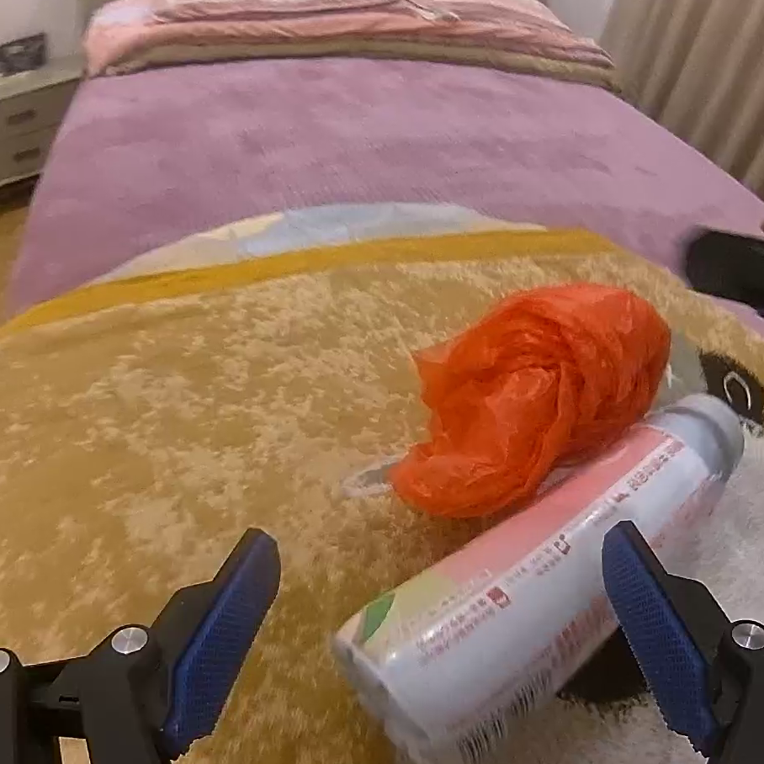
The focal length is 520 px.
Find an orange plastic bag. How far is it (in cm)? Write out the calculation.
Location: (557, 368)
Edges: (478, 321), (562, 458)
Apparent span = √((562 - 478)² + (458 - 321)²) = 161 px
True span ≈ 4.8 cm
Depth = focal length · true span / apparent span = 520 · 4.8 / 161 = 15.5 cm
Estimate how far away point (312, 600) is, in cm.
15.0
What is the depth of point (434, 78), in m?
1.14
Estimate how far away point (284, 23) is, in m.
1.03
